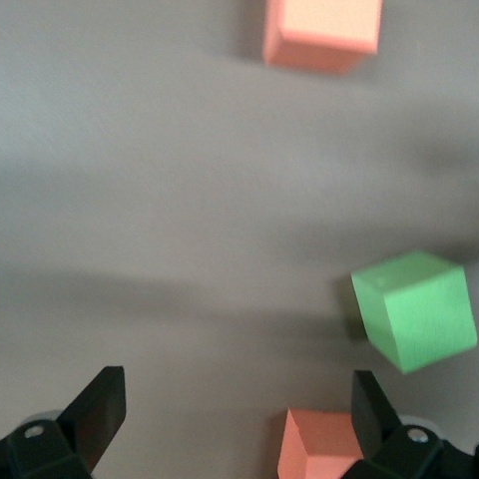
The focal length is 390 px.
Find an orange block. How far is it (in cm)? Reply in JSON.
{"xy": [324, 450], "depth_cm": 27.5}
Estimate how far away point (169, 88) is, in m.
0.273
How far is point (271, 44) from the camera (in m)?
0.255
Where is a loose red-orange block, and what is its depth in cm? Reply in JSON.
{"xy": [322, 35], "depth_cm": 22.7}
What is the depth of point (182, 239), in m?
0.291
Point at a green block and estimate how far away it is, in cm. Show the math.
Location: (418, 308)
Endpoints: (400, 257), (435, 360)
Size in pixels = √((435 − 400)² + (360 − 257)²) = 109 px
Physical size ≈ 8.1 cm
Depth = focal length × physical size ÷ size in pixels = 390 × 8.1 ÷ 109 = 29.0 cm
